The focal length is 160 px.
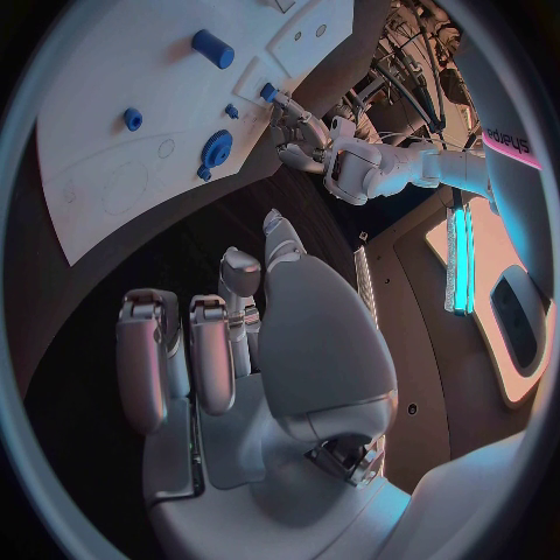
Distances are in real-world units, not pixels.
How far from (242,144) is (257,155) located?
0.162m

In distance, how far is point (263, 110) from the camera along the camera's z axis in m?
0.233

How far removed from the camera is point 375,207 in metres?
2.404

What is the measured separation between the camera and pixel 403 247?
2.049 m

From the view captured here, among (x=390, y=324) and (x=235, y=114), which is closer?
(x=235, y=114)

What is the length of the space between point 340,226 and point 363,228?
0.515m

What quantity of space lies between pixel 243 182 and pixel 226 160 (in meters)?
0.236

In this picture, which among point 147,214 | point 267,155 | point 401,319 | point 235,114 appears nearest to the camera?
point 235,114

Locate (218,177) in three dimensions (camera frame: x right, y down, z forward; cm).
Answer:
(-13.3, -19.0, 32.5)

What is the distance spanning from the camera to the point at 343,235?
265.8 cm

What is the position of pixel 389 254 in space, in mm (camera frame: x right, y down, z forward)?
(1894, -325, 2211)

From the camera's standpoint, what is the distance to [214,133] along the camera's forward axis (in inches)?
7.50

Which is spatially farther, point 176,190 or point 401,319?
point 401,319

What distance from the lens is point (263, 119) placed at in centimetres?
26.1

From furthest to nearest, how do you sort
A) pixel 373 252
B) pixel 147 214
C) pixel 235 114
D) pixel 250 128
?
pixel 373 252
pixel 250 128
pixel 147 214
pixel 235 114

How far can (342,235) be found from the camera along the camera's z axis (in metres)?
2.613

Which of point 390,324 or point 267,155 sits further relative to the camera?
point 390,324

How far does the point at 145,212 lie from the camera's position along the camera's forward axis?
196 millimetres

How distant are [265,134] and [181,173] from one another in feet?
0.861

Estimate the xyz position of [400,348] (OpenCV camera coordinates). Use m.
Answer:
(1.456, 0.643, 1.419)

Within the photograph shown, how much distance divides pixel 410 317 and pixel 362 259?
51.88 inches

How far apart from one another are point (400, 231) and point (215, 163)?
3112 millimetres

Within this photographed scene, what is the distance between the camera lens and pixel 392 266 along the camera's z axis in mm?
2057
